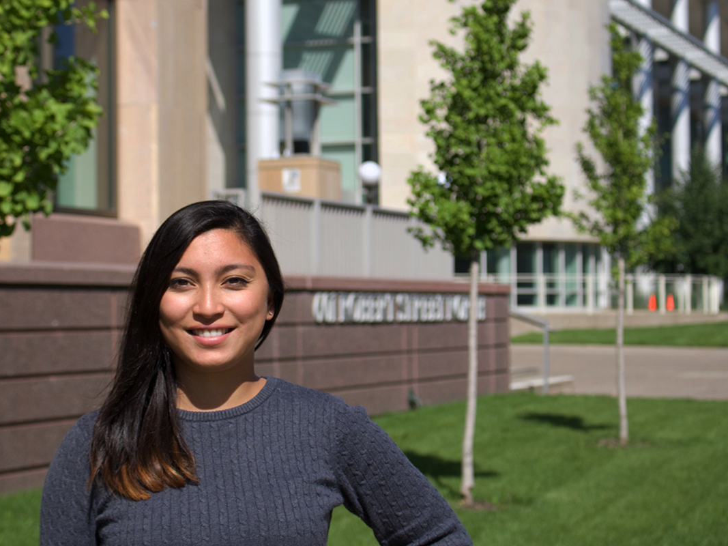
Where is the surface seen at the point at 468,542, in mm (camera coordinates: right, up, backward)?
(236, -609, -2211)

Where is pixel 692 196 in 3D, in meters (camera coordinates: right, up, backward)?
(14.12, 3.27, -42.06)

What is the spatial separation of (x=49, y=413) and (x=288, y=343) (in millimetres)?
3626

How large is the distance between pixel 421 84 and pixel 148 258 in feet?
102

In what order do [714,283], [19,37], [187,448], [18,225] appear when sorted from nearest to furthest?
[187,448] → [19,37] → [18,225] → [714,283]

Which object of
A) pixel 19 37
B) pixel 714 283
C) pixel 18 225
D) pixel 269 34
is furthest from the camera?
pixel 714 283

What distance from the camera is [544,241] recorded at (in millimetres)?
37248

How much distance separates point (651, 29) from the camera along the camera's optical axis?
1598 inches

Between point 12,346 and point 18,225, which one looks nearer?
point 12,346

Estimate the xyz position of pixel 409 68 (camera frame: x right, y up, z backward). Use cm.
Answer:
(149, 678, -3247)

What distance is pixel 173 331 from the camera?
7.07 feet

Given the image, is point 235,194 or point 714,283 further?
point 714,283

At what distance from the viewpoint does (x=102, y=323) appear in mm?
9056

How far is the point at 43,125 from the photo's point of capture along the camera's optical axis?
5098 millimetres

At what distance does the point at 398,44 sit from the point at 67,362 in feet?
83.9

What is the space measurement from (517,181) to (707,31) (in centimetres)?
4213

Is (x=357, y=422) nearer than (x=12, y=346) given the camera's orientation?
Yes

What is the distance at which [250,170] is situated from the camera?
18.4 m

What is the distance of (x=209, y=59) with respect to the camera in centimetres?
2706

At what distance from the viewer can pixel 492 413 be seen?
44.1 ft

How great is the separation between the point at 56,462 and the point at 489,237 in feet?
22.3

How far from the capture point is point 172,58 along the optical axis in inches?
499

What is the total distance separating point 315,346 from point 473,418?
3890 mm
